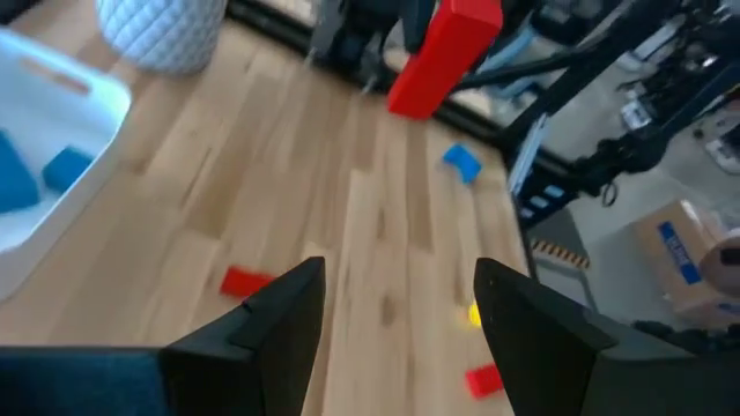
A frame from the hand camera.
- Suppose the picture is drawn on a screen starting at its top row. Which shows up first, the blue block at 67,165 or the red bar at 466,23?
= the red bar
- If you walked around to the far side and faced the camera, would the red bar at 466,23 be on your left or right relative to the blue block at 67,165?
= left
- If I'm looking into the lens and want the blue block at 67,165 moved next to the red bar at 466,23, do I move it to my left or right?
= left
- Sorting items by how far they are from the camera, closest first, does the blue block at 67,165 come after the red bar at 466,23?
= yes
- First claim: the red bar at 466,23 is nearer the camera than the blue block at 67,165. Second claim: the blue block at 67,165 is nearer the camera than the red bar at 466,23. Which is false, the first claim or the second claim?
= the second claim
